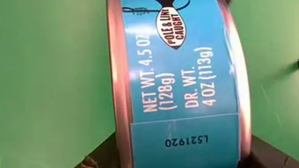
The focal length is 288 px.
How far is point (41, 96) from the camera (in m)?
0.26
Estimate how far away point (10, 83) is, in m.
0.26
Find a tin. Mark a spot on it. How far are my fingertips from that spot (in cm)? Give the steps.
Where the fingertips would meet: at (183, 135), depth ≈ 10.9 cm
Tin: at (177, 98), depth ≈ 6.7 cm
Forward = object depth − fingertip depth = 6.7 − 10.9 = -4.2 cm
Right of the fingertips ≈ -0.6 cm
Down from the fingertips ≈ -1.6 cm
Distance = √(forward² + right² + down²) = √((-4.2)² + (-0.6)² + (-1.6)²) = 4.5 cm
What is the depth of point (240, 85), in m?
0.07
